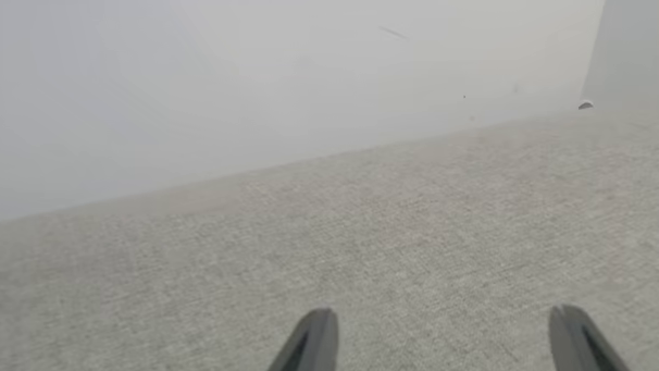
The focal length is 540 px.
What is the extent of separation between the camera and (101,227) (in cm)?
22.0

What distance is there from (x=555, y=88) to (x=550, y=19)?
8.3 centimetres

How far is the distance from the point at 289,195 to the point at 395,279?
0.075 m

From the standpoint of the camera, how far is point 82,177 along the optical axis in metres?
0.414

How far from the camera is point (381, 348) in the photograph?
0.149m

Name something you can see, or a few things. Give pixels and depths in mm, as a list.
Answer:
- plain white wall [188,29]: 401 mm

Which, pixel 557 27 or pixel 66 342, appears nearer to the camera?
pixel 66 342

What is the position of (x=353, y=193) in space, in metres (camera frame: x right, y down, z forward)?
(0.011, 0.003, 0.234)

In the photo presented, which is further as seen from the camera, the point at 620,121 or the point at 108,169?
the point at 108,169

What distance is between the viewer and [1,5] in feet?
1.161

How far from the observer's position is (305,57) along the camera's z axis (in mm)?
444

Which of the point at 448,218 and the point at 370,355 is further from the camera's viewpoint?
the point at 448,218

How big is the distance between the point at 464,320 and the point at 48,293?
0.130 meters

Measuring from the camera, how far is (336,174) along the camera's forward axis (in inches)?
9.96

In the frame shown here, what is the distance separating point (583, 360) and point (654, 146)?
0.257 meters

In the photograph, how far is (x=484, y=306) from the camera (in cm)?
16.1

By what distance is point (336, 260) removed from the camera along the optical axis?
0.616 ft

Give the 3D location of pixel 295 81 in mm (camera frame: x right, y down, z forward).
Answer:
(-25, -82, 448)
